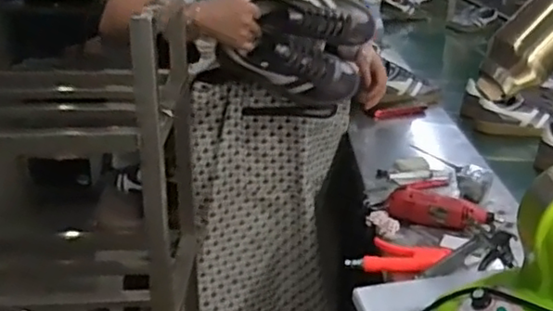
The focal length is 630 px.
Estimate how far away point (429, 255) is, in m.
0.839
